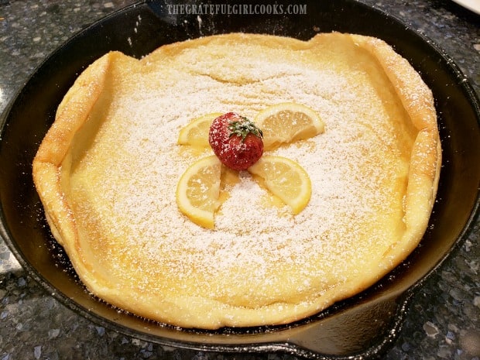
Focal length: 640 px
Looking at the picture, what's the actual width of the lemon slice at (x=200, y=191), in cm? Tell me briefly. Answer: It measures about 2.8 cm.
Compute the norm of the vector from the strawberry at (x=235, y=141) to the lemon slice at (x=200, y=191). Measure in cm. Tell me briefly. Answer: Approximately 4.1 cm.
I'm about to grab the strawberry at (x=235, y=141). How wide is it, in cm? Tell me briefly. Answer: The strawberry at (x=235, y=141): about 3.8 cm.
I need the width of the golden brown pancake at (x=250, y=234). Measure in cm. Tell me briefly. Answer: Best guess: 26.7 cm.
